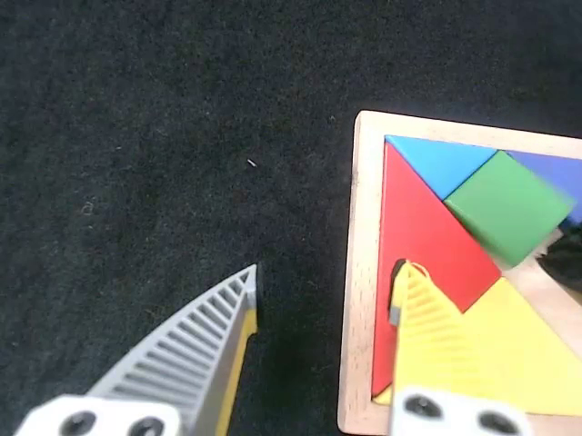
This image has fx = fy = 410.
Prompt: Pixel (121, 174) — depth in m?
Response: It's 0.161 meters away.

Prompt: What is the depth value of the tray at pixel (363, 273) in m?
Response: About 0.155 meters.

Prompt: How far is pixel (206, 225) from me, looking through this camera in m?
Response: The depth is 0.160 meters.

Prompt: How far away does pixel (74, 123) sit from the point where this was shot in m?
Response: About 0.163 meters from the camera.

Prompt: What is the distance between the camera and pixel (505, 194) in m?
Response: 0.163 meters, roughly.

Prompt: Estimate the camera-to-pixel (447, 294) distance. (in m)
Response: Roughly 0.155 meters.

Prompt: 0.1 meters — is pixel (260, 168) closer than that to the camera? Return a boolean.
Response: false

